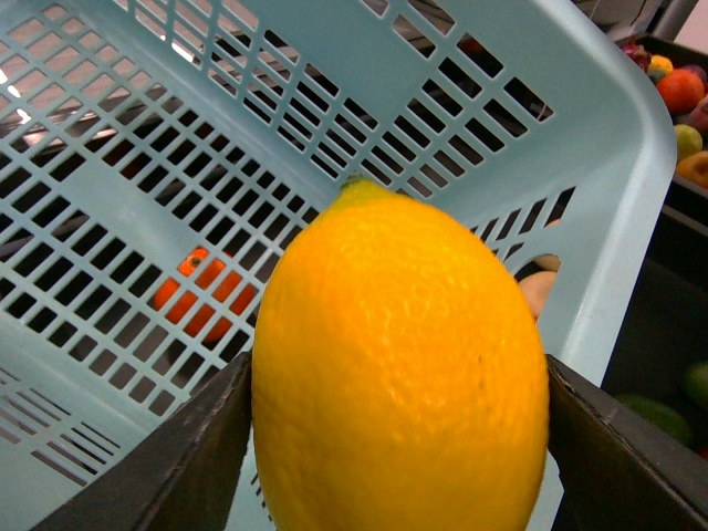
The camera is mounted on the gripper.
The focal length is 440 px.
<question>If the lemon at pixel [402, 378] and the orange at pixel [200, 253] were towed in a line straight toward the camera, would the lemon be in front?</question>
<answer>yes</answer>
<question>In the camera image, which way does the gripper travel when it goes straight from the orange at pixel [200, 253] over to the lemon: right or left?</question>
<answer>right</answer>
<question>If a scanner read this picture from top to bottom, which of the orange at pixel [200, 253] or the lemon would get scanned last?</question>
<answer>the lemon</answer>
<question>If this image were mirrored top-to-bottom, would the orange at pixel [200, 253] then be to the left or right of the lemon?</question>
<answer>left</answer>
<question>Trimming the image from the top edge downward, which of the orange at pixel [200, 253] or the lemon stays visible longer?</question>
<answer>the lemon</answer>
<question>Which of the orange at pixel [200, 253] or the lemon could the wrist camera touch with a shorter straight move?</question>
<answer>the lemon</answer>
